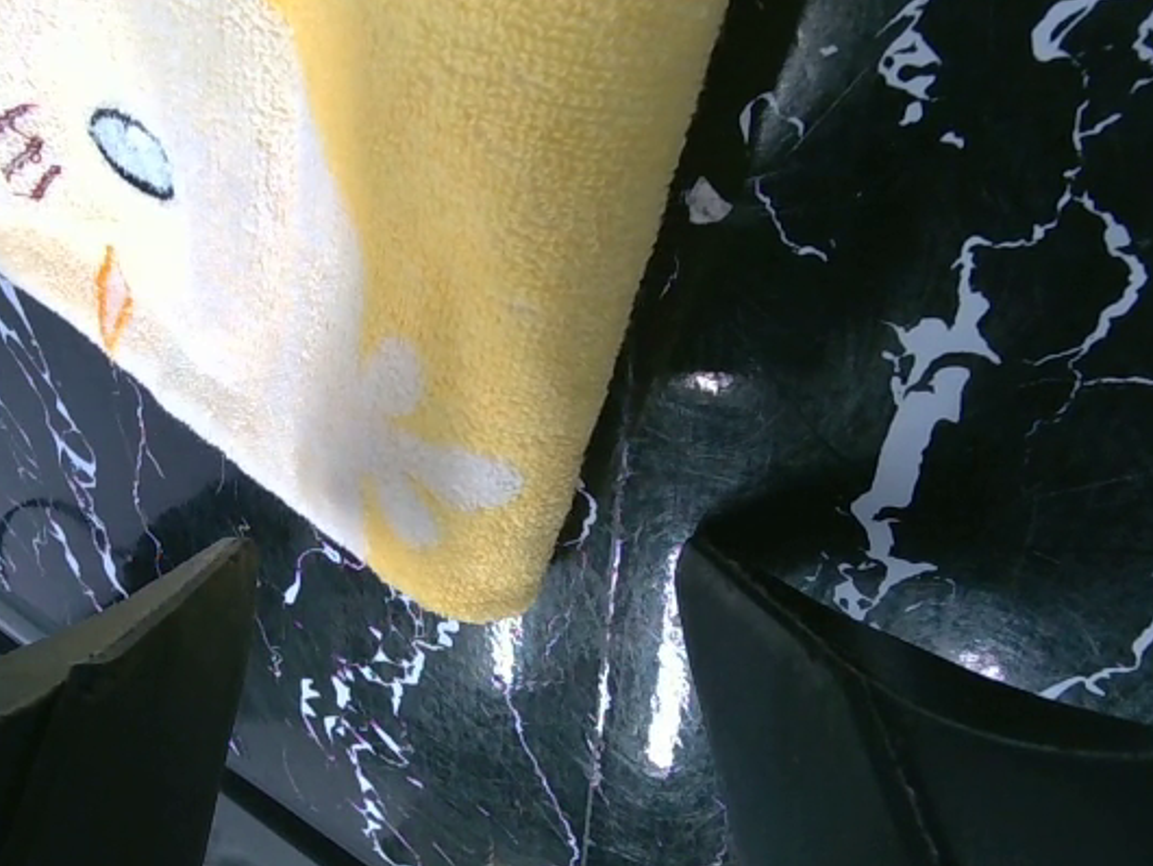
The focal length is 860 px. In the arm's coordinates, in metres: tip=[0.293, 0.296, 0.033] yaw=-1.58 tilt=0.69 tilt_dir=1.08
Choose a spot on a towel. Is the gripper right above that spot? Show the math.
Towel: at (333, 166)
Spot straight below the gripper: (466, 557)
Error right in the image ≈ -0.019 m
Error up in the image ≈ 0.066 m
Image right, in the arm's axes = (cos(yaw), sin(yaw)) = (cos(-1.58), sin(-1.58)) = (-0.009, -1.000)
Image up, in the arm's axes = (-sin(yaw), cos(yaw)) = (1.000, -0.009)
Move = error right × image right + error up × image up = -0.019 × (-0.009, -1.000) + 0.066 × (1.000, -0.009) = (0.066, 0.018) m
Target = tip + move = (0.293, 0.296) + (0.066, 0.018) = (0.359, 0.314) m
Distance to move = √(0.066² + 0.018²) = 0.068 m
Lined up (within 0.02 m)? 0.068 ≥ 0.02, so no
